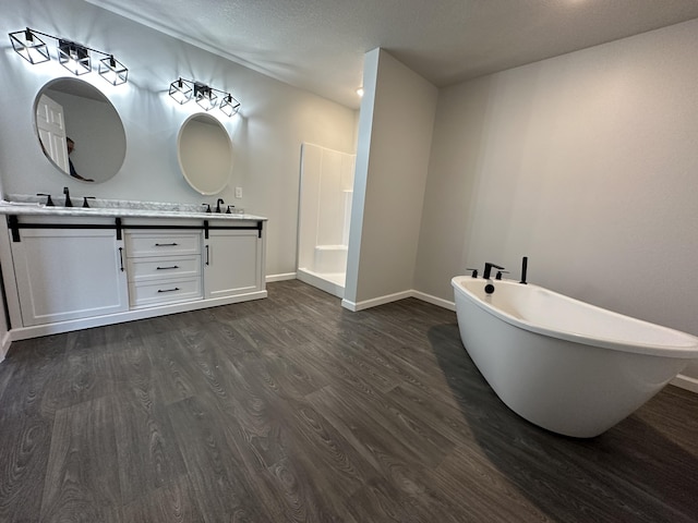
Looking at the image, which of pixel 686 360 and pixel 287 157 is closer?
pixel 686 360

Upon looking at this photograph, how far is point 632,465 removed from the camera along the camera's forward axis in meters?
1.32

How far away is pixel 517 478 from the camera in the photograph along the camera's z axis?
1199mm

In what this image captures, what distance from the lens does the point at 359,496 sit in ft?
3.52

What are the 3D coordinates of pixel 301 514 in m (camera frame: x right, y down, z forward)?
(-0.17, 0.93, 0.99)

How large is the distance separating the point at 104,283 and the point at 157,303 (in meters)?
0.42

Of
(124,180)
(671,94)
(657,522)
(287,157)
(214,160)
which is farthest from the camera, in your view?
(287,157)

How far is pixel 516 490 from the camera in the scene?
45.0 inches

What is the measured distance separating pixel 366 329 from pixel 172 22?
3283mm

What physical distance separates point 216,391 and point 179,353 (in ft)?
1.87

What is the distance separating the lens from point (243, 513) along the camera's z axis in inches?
38.7

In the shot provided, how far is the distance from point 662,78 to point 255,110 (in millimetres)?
3702

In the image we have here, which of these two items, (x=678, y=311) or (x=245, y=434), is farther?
(x=678, y=311)

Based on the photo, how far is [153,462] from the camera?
3.76ft

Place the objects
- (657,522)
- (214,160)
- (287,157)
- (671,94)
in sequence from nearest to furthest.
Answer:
(657,522), (671,94), (214,160), (287,157)

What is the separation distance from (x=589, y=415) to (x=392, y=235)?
7.36 ft

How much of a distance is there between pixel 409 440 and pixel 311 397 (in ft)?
1.94

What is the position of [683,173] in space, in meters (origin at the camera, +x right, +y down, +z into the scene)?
(2.40, -0.63, 1.95)

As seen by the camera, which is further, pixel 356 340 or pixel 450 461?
pixel 356 340

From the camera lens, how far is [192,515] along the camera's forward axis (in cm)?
96

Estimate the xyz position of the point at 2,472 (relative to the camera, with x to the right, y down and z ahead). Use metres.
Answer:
(-1.34, 0.82, 1.05)

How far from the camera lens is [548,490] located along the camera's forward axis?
1153 millimetres

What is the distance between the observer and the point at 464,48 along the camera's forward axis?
2416 millimetres
